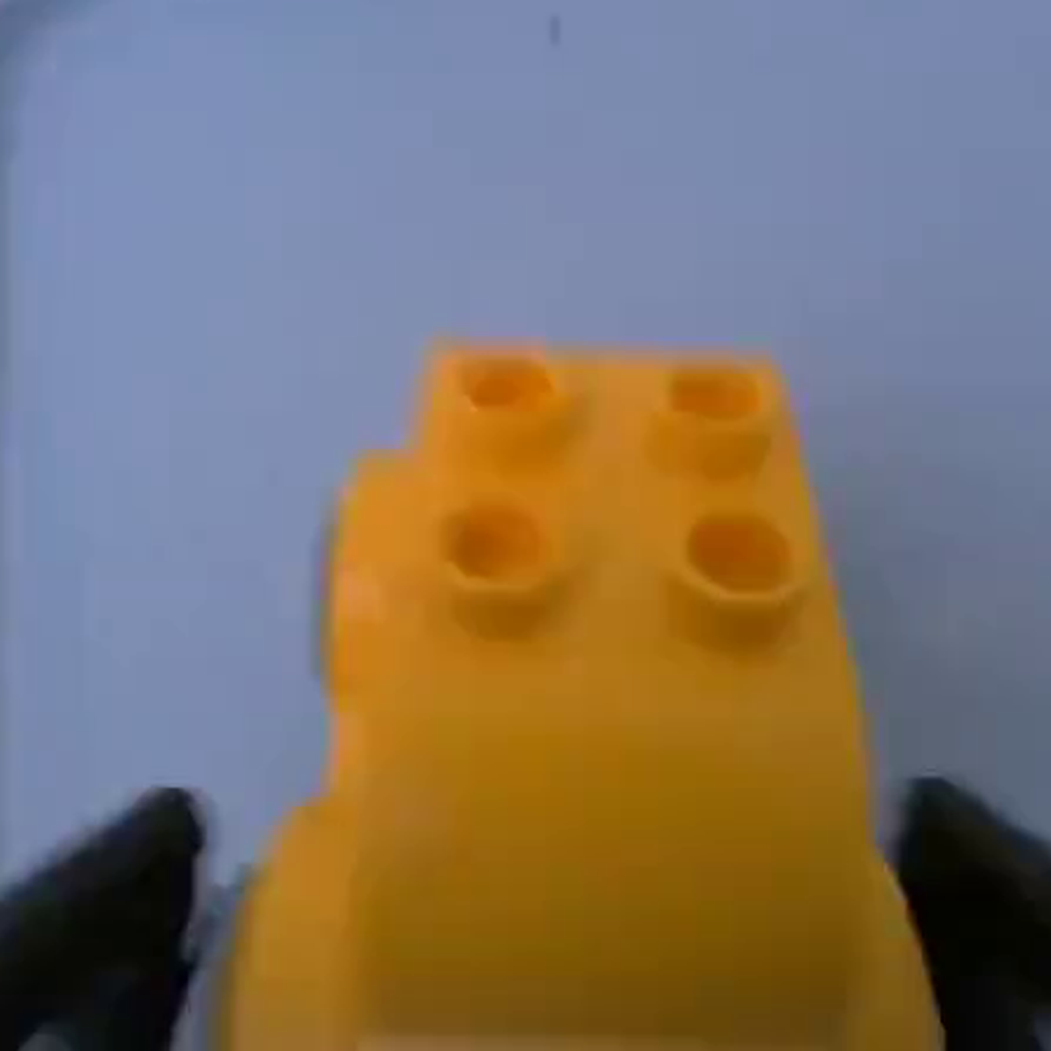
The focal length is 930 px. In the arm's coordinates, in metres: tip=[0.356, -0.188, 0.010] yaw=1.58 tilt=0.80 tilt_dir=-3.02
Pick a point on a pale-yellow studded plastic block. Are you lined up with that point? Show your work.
Pale-yellow studded plastic block: at (588, 821)
Where the gripper would land if lowered straight down: (555, 835)
Gap right in the picture ≈ 0.008 m
Gap up in the picture ≈ 0.001 m
Picture right, in the arm's axes = (cos(yaw), sin(yaw)) = (cos(1.58), sin(1.58)) = (-0.009, 1.000)
Picture up, in the arm's axes = (-sin(yaw), cos(yaw)) = (-1.000, -0.009)
Move = gap right × picture right + gap up × picture up = 0.008 × (-0.009, 1.000) + 0.001 × (-1.000, -0.009) = (-0.001, 0.008) m
Goal = tip + move = (0.356, -0.188) + (-0.001, 0.008) = (0.355, -0.180) m
Length of the move = √((-0.001)² + 0.008²) = 0.008 m
Lined up (within 0.02 m)? 0.008 < 0.02, so yes
